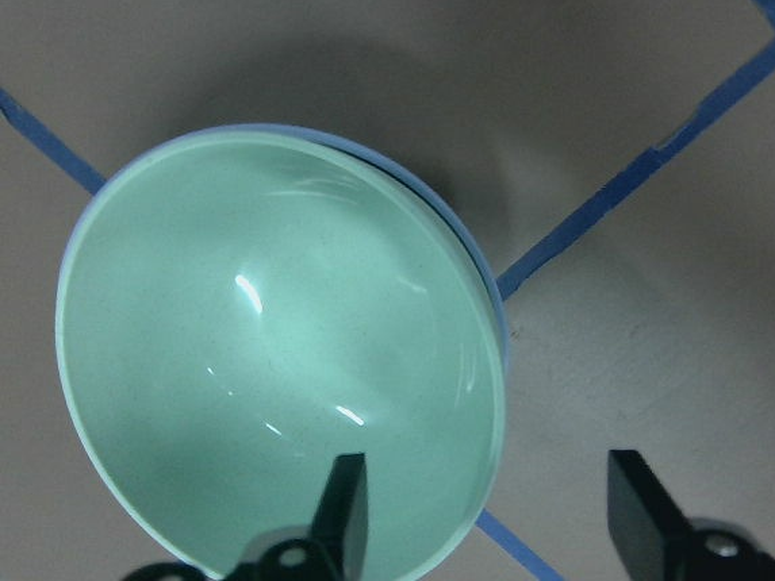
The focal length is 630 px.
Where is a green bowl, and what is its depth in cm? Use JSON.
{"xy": [277, 307], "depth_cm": 26.4}
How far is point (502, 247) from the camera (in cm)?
26.5
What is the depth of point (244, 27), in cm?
23.9
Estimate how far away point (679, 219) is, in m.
0.26
